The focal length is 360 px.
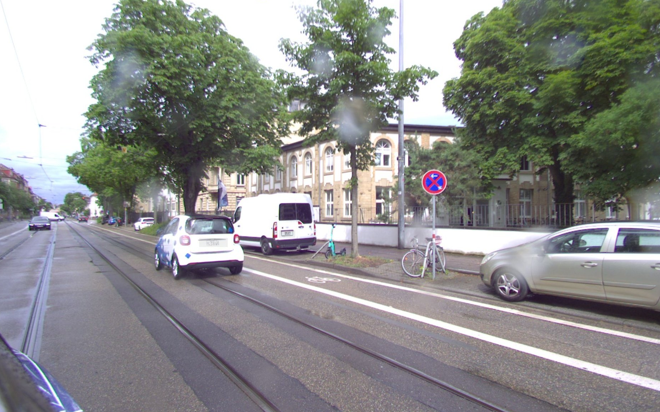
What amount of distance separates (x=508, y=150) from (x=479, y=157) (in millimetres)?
1496

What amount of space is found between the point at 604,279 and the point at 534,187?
85.3ft

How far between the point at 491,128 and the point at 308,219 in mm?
15072

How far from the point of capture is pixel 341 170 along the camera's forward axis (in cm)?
2811

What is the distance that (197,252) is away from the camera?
7.46 m

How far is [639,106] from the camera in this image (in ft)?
44.5

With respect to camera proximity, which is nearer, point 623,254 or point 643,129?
point 623,254

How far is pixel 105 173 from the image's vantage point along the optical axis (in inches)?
1842

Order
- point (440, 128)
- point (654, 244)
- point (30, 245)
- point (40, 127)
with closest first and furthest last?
point (654, 244)
point (40, 127)
point (30, 245)
point (440, 128)

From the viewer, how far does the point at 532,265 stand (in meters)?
6.25

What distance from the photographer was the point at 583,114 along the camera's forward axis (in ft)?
56.0

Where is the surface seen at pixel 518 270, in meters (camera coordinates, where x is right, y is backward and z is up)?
(3.41, -6.44, -1.13)

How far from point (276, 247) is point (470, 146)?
13567mm

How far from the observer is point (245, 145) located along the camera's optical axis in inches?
868

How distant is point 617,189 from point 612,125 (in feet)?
11.1

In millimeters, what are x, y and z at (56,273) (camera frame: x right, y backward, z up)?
(-7219, -9395, -1744)

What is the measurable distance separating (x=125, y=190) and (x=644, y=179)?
53844 mm

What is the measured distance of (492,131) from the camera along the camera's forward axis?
19.0 meters

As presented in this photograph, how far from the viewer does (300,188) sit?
32794 millimetres

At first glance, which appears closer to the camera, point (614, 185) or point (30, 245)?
point (614, 185)

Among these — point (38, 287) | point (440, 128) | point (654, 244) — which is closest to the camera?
point (654, 244)

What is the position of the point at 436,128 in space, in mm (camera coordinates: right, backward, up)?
(7993, -26892, 5663)
